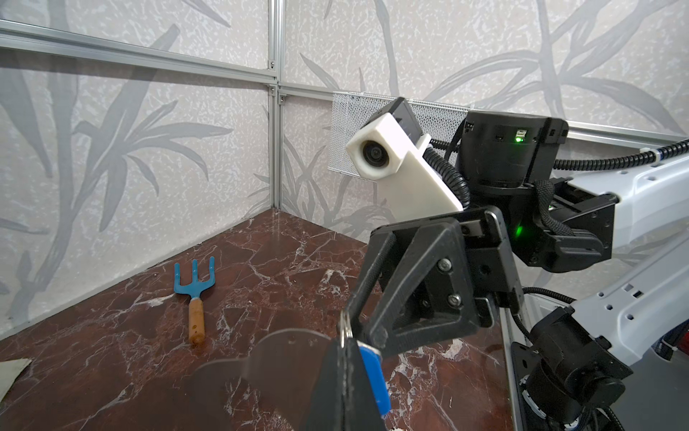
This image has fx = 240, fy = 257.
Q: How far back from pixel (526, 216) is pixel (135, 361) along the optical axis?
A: Approximately 5.5 in
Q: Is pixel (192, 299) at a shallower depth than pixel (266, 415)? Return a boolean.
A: False
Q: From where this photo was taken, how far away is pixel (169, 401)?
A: Approximately 12.6 in
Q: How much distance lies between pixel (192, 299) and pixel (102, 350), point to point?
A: Approximately 5.0 in
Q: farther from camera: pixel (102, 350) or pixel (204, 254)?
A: Pixel (204, 254)
